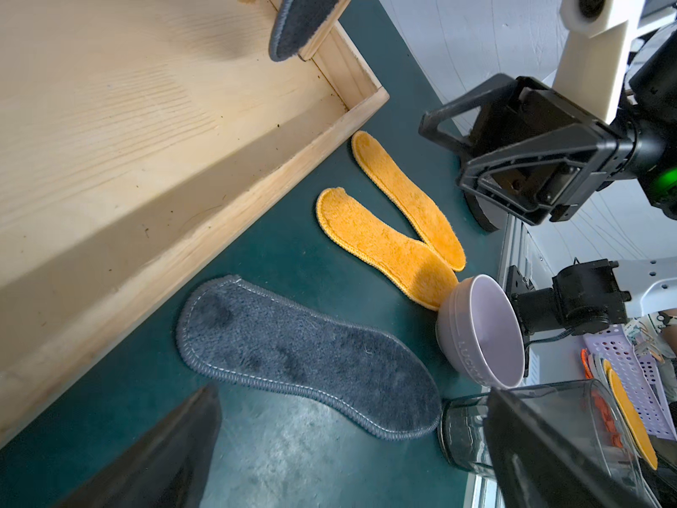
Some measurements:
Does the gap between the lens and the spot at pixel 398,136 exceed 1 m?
No
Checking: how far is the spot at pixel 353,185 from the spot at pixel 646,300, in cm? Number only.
41.4
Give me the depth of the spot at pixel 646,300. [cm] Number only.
35.6
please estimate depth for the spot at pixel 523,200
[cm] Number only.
20.6
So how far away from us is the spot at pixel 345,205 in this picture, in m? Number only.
0.297
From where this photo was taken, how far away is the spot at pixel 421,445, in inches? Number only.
10.7
